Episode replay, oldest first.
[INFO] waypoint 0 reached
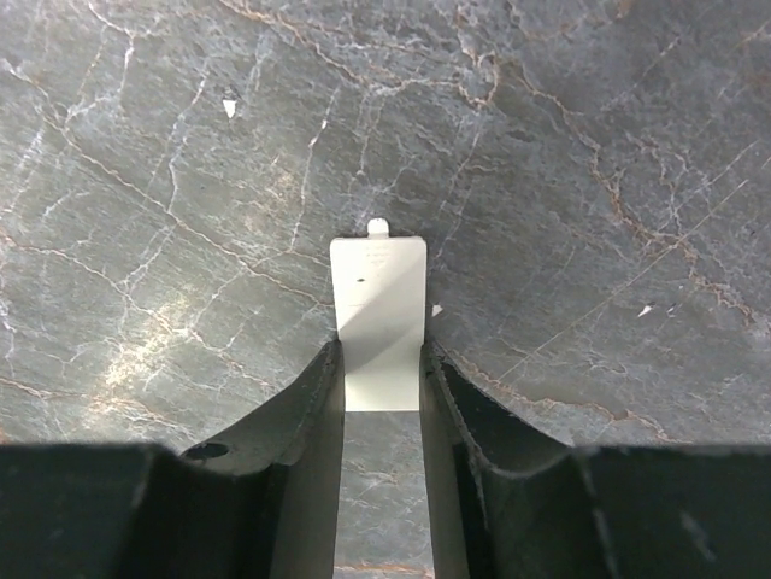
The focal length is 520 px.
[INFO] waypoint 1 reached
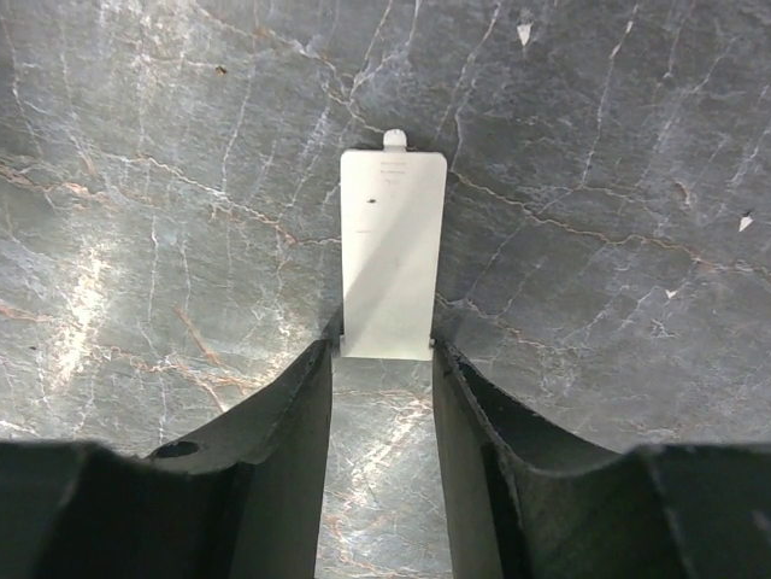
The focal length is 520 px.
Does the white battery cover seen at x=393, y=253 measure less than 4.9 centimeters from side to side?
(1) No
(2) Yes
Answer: 2
